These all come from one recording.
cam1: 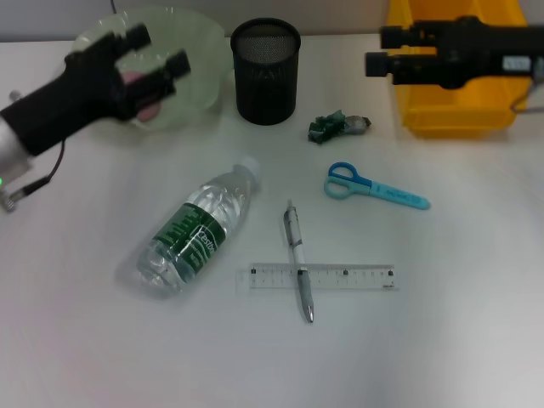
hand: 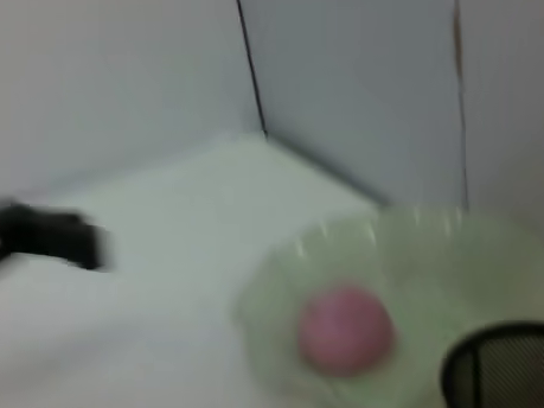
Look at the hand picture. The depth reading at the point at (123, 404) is 0.500 m.
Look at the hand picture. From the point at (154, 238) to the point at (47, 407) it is 0.231 m.
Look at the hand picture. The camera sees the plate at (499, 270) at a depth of 0.511 m.
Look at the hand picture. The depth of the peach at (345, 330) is 0.475 m.
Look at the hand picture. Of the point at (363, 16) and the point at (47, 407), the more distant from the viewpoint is the point at (363, 16).
